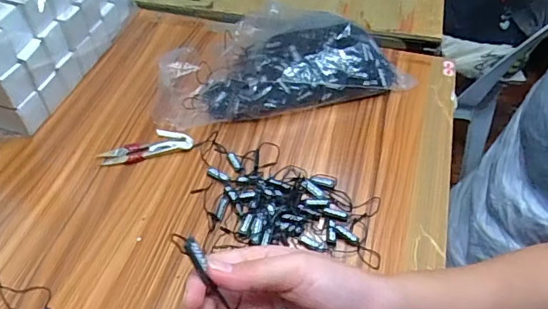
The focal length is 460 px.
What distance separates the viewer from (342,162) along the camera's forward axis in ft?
1.719

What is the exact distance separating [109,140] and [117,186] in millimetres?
75

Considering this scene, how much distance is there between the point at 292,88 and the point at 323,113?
56mm

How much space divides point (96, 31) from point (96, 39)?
1.2cm

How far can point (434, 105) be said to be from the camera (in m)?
0.588

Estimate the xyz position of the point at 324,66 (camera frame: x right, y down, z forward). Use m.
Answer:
(0.062, -0.108, 0.566)

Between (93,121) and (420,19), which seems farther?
(420,19)

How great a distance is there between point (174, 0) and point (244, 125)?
303mm

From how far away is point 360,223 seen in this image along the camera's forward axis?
47.4cm

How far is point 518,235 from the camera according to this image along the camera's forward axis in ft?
2.600

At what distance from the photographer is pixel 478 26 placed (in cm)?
109.5

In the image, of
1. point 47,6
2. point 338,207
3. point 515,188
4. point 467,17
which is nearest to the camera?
point 338,207

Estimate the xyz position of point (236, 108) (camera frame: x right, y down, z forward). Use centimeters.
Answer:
(-4.5, -5.6, 55.2)

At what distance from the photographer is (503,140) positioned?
95.7 centimetres

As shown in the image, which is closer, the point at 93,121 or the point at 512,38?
the point at 93,121

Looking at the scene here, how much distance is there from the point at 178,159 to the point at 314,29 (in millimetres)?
246

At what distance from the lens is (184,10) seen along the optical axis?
0.728 metres

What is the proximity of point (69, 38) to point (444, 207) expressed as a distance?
1.628ft

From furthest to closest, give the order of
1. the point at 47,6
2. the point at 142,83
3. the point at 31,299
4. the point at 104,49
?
1. the point at 104,49
2. the point at 142,83
3. the point at 47,6
4. the point at 31,299

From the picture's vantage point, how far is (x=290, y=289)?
0.849ft

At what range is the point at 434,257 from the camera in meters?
0.452

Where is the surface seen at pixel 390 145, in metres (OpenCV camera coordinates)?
(0.136, -0.010, 0.542)

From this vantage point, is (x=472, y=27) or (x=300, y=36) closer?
(x=300, y=36)
